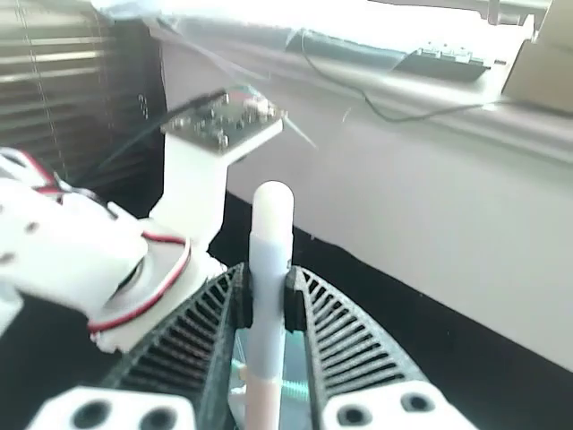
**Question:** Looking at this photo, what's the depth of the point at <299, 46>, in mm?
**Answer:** 446 mm

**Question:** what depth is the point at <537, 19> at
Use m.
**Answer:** 0.312 m

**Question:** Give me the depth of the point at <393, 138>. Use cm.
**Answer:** 43.2 cm

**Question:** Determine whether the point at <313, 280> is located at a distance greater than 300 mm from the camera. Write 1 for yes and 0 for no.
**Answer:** 0

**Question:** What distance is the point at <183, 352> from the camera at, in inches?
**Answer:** 3.7 in

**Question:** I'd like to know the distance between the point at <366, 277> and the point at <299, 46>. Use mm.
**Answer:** 316 mm

